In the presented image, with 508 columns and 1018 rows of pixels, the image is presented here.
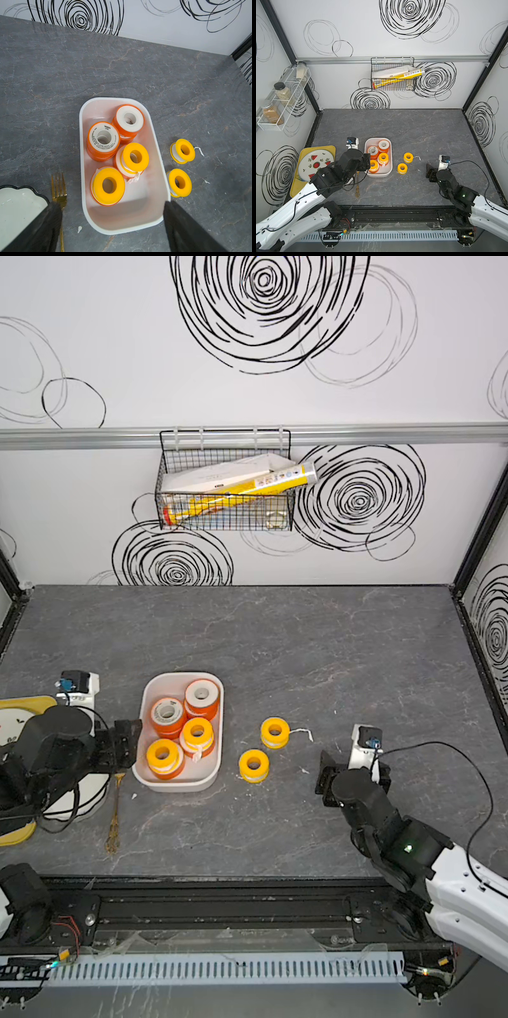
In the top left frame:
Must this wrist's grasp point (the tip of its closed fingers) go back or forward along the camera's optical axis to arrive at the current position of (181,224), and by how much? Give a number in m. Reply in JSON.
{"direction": "back", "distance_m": 0.019}

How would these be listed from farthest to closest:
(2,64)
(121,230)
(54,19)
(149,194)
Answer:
(54,19)
(2,64)
(149,194)
(121,230)

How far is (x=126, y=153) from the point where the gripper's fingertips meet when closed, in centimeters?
19.8

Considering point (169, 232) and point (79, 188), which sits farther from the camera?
point (79, 188)

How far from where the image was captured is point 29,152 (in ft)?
0.916

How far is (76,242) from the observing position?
0.805 ft

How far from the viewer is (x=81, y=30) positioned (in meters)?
0.495

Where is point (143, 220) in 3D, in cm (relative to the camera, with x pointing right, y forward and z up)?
(3.0, 25.9, -16.1)

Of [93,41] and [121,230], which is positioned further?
[93,41]

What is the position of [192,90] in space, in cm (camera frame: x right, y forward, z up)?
(23.7, 54.1, 12.1)

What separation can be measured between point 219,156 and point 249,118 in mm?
247

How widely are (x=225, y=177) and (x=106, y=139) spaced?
353 mm

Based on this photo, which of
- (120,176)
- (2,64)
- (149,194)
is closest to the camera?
(120,176)

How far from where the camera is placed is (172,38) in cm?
63.0

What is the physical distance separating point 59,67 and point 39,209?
1.127ft

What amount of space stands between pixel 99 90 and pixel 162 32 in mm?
395

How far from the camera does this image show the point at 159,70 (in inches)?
20.95

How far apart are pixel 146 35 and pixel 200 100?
0.326m

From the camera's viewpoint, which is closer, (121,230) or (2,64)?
(121,230)

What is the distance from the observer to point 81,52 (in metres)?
0.449

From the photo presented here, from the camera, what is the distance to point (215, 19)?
0.611 meters

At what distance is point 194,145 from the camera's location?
433 mm

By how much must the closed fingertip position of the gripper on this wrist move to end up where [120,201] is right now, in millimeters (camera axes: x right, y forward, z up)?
(-3, 204, -99)

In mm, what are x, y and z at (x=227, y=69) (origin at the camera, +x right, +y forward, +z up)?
(447, 683, 235)

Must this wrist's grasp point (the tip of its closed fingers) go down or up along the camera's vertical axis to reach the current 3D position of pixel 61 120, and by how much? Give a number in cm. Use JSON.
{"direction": "up", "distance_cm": 6.4}

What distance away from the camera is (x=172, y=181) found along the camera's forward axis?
1.089ft

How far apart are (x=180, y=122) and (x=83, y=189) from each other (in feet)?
1.135
